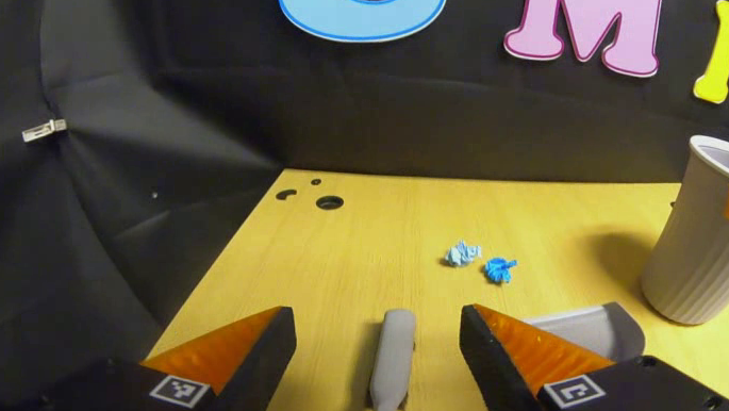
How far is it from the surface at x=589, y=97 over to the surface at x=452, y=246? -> 41.9 centimetres
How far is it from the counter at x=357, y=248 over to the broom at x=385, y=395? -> 28.6 centimetres
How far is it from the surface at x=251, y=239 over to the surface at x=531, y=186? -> 58.1 centimetres
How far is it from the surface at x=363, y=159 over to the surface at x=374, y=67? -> 20.9 centimetres
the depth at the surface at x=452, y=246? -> 52.1 centimetres
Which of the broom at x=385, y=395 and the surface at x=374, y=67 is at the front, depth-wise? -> the broom at x=385, y=395
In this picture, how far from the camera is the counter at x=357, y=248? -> 51.8 centimetres
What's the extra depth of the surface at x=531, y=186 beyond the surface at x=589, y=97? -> 16.8 centimetres
